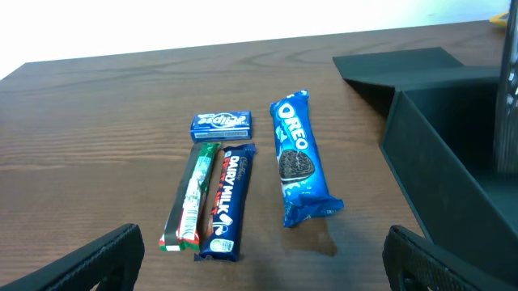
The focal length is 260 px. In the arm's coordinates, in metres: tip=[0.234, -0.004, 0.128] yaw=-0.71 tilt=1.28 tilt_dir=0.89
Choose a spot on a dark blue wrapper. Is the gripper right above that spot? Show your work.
Dark blue wrapper: at (222, 243)
Going straight down, the gripper lands: below the image
Gap right in the image: about -0.043 m
Gap up in the image: about 0.061 m
Image right, in the arm's axes = (cos(yaw), sin(yaw)) = (cos(-0.71), sin(-0.71)) = (0.758, -0.652)
Image up, in the arm's axes = (-sin(yaw), cos(yaw)) = (0.652, 0.758)
Move = gap right * image right + gap up * image up = -0.043 * (0.758, -0.652) + 0.061 * (0.652, 0.758) = (0.007, 0.074) m
Target = tip + move = (0.234, -0.004) + (0.007, 0.074) = (0.241, 0.070) m
Length of the move = sqrt(0.007^2 + 0.074^2) = 0.074 m
Lined up (within 0.02 m)? 0.074 >= 0.02, so no
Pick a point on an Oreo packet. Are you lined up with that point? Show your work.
Oreo packet: at (310, 202)
Going straight down, the gripper lands: below the image
Gap right in the image: about 0.035 m
Gap up in the image: about 0.088 m
Image right, in the arm's axes = (cos(yaw), sin(yaw)) = (cos(-0.71), sin(-0.71)) = (0.758, -0.652)
Image up, in the arm's axes = (-sin(yaw), cos(yaw)) = (0.652, 0.758)
Move = gap right * image right + gap up * image up = 0.035 * (0.758, -0.652) + 0.088 * (0.652, 0.758) = (0.084, 0.044) m
Target = tip + move = (0.234, -0.004) + (0.084, 0.044) = (0.318, 0.040) m
Length of the move = sqrt(0.084^2 + 0.044^2) = 0.095 m
Lined up (within 0.02 m)? 0.095 >= 0.02, so no
